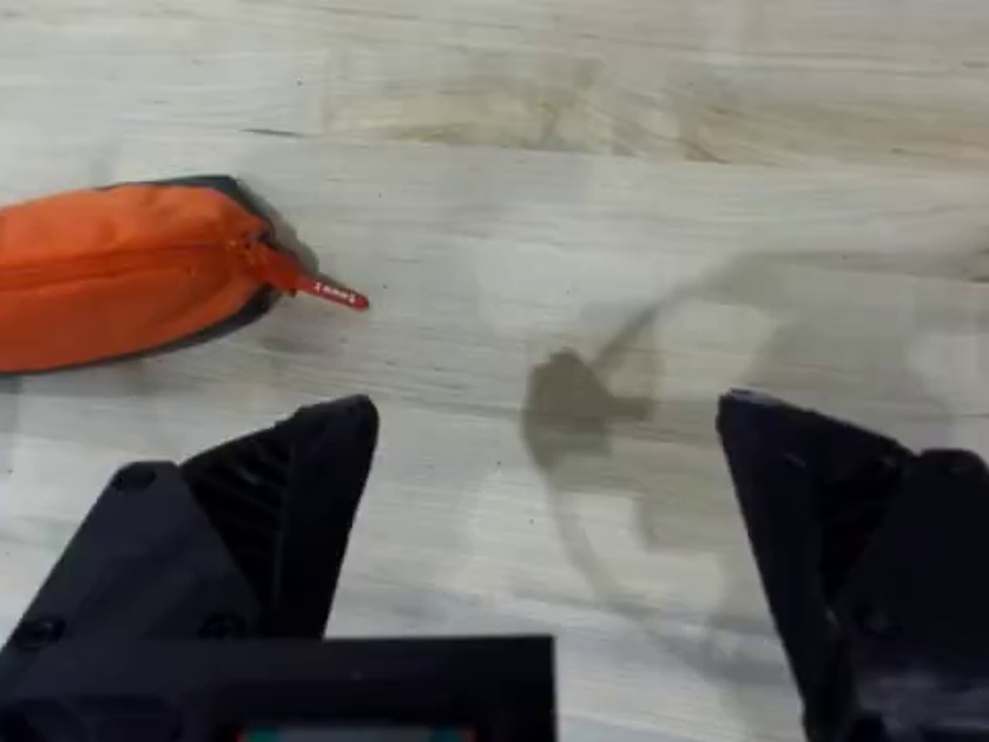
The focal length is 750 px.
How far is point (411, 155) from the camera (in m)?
0.386
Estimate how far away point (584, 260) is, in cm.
37.2
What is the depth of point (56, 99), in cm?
42.1
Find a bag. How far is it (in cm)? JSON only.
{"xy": [110, 275], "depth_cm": 32.4}
